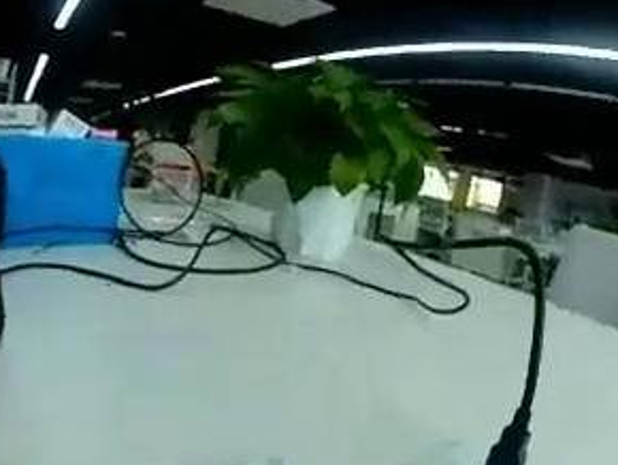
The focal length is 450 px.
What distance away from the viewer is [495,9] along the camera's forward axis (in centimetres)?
321.2

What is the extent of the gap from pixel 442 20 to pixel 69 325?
417.0 centimetres

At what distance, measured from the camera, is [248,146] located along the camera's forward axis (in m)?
0.650

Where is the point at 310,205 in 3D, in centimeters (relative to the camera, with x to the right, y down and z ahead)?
(0.2, -4.0, 68.0)

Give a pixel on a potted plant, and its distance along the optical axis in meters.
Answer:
(316, 139), 0.627 meters

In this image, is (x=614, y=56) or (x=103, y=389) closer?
(x=103, y=389)

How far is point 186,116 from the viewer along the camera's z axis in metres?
5.875

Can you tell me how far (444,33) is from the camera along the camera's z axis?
12.764 ft

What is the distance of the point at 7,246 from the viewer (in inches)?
19.84

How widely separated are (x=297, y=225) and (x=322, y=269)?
102 millimetres

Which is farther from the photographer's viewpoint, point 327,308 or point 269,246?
point 269,246

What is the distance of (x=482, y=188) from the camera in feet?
16.805

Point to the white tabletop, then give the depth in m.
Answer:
(165, 382), 0.245 m

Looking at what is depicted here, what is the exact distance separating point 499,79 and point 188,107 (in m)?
3.877

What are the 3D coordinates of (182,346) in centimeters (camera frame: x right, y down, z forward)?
(-9.0, 7.7, 30.1)

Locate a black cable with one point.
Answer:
(535, 350)

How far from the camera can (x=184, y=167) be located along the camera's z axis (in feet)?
4.042

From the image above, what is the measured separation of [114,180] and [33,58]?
21.032 ft

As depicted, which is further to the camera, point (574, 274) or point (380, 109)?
point (574, 274)

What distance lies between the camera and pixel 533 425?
0.819ft

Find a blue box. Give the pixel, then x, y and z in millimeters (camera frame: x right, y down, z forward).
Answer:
(60,186), at (-328, -76, 538)
